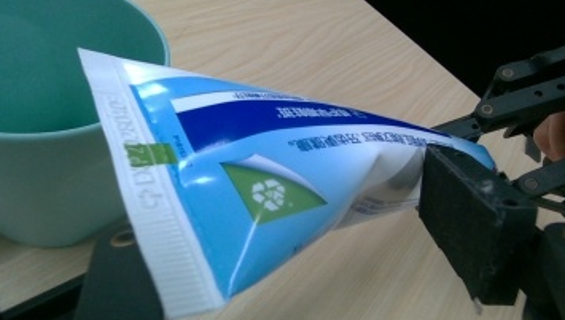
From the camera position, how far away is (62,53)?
6.57 inches

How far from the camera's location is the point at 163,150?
8.4 cm

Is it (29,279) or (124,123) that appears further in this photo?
(29,279)

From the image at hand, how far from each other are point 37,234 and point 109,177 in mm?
53

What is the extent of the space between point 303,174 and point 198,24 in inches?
10.83

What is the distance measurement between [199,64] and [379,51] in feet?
0.779

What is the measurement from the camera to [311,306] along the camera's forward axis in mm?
207

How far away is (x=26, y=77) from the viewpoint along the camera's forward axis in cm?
16.7

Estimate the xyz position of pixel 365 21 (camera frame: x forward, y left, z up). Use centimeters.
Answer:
(45.4, -11.2, 18.7)

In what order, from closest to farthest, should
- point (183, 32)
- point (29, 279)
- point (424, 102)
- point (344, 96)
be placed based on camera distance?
point (29, 279)
point (183, 32)
point (344, 96)
point (424, 102)

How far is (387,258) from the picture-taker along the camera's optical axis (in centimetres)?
24.8

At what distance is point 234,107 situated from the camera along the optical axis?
0.318 feet

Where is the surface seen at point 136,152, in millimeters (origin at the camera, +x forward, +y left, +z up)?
(79, 33, 2)

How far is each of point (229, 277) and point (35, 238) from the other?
0.438ft

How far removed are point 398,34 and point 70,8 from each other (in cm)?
42.5

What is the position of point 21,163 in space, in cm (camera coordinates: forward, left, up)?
(10.7, 7.8, -0.1)

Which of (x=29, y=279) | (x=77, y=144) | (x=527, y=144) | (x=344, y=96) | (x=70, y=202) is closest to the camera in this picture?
(x=77, y=144)

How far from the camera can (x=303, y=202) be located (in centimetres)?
8.9

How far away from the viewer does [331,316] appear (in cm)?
20.9

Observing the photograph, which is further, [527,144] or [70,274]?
[527,144]

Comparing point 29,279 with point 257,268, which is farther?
point 29,279

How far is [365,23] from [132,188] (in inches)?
17.79

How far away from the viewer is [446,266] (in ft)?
0.863
